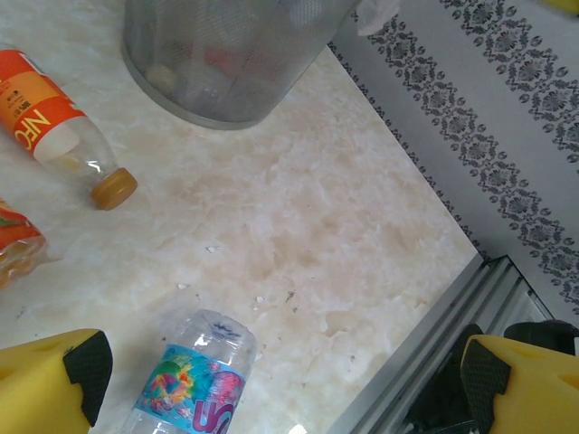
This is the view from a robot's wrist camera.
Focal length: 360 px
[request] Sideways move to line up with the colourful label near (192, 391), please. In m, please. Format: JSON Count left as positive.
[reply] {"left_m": 0.064}
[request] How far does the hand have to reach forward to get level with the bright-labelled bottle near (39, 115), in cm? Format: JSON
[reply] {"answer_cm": 22.6}
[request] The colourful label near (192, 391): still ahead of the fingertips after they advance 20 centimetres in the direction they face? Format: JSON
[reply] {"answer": false}
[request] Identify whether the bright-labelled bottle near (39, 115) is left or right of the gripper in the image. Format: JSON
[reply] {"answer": "left"}
